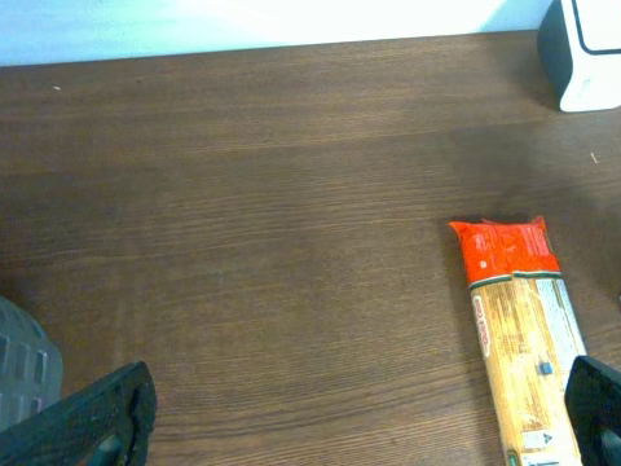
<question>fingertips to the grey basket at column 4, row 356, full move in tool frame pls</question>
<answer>223 mm left, 110 mm down, 127 mm forward.</answer>
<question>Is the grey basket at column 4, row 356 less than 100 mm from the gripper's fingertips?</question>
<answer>No.</answer>
